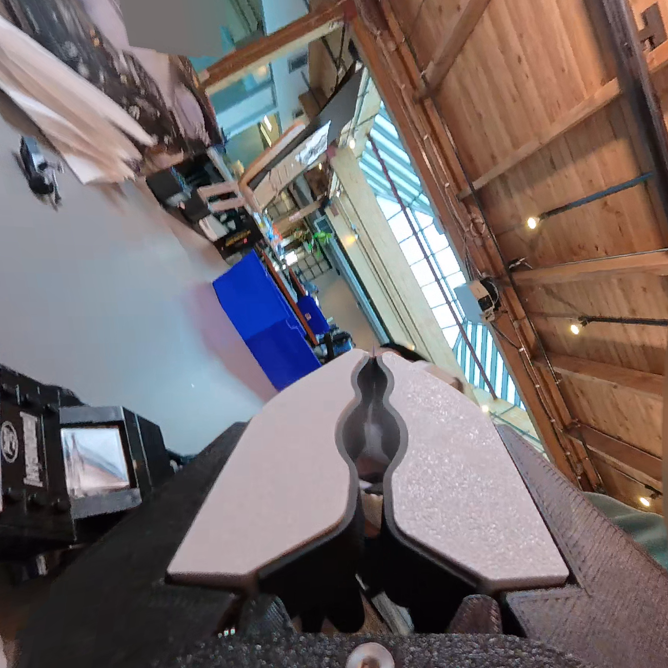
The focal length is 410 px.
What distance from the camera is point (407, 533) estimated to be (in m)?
0.065

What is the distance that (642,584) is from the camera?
2.11 inches

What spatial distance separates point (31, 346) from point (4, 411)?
92 mm

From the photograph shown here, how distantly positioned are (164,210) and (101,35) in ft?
1.098

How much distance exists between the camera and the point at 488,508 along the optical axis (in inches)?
2.69

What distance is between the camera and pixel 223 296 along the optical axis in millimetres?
804

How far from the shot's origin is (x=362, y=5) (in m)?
5.220

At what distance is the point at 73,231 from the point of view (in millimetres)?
361

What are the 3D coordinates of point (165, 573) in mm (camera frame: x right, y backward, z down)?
(-25, -62, 37)

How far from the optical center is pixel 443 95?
5.222m

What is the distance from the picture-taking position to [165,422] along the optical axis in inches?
11.85

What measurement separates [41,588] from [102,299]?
0.745 feet

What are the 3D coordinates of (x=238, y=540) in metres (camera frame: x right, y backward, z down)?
(-0.015, -0.066, 0.035)

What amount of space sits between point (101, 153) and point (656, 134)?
114.26 inches

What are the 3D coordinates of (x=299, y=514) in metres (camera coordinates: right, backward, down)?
(-0.006, -0.070, 0.032)

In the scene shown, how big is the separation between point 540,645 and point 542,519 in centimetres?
2.2

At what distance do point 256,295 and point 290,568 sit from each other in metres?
0.728

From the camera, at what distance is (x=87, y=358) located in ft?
0.867
